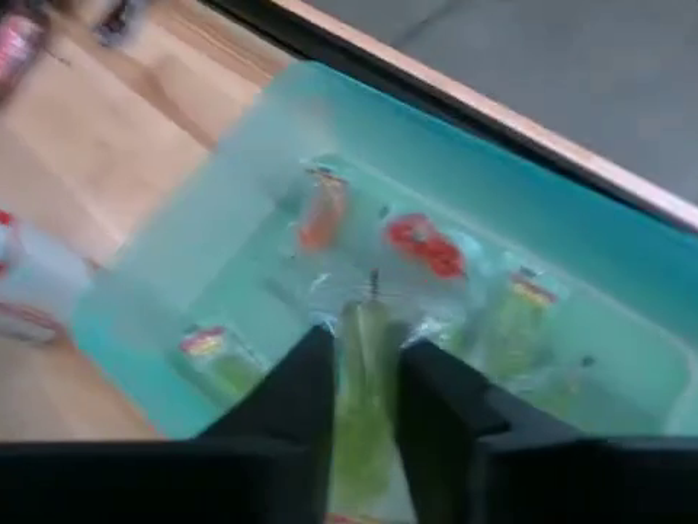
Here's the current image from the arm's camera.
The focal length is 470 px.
Tell me the distance from the viewpoint to the spot at 92,304. 22.2 cm
Find the distance between the spot at 418,92 and the camera. 30.7 cm
At what distance from the camera does the spot at 630,32 appear? 137.2 cm
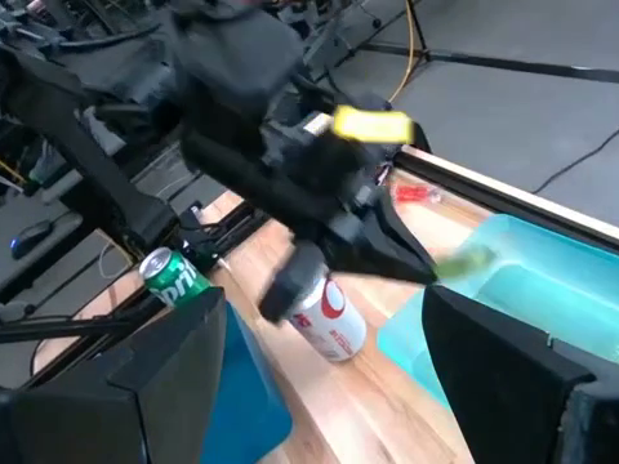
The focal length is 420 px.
Tell me the distance from the viewpoint to the spot at 352,339. 45.9 cm
Find the distance between the spot at 325,250 and the camera. 27.5 cm
At what distance from the camera does the spot at 84,67 appear? 33.0 cm
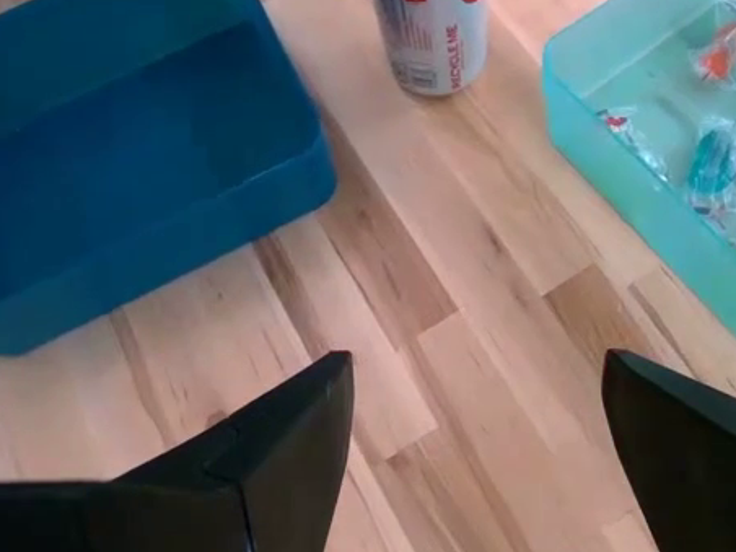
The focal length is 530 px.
Tell me the distance from the viewpoint to the spot at 258,290. 33.4 cm
Find the distance between the spot at 129,437 and the camera. 32.2 cm
At what distance from the camera does the spot at 148,106 appear? 39.5 cm
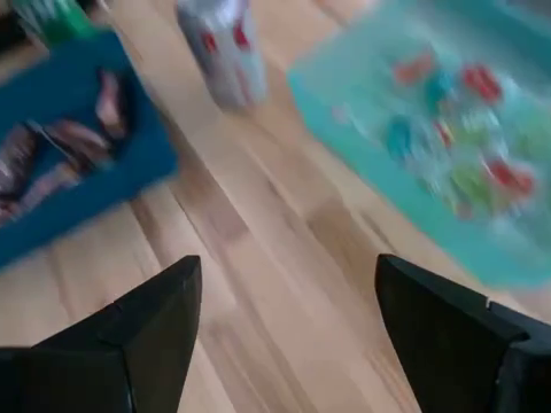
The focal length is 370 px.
Tell me the distance from the viewpoint to the spot at 479,18. 35.3 cm
Find the distance between the spot at 208,99 and the camera. 42.2 cm
At what distance from the camera does the spot at 170,301 appear? 7.7 cm
